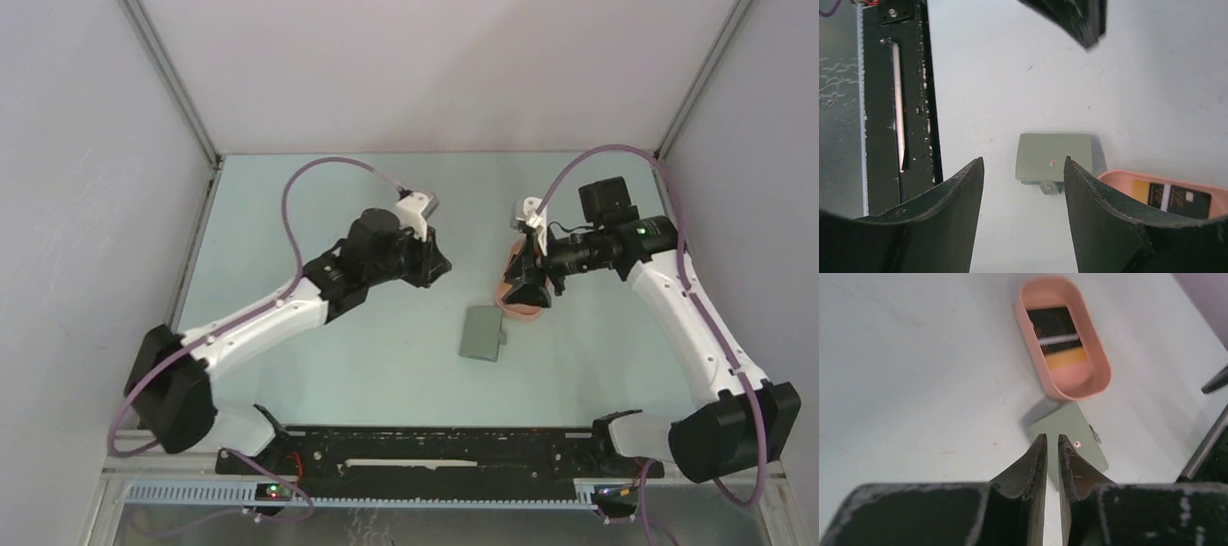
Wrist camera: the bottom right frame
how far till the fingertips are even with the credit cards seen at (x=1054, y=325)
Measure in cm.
about 27.0 cm
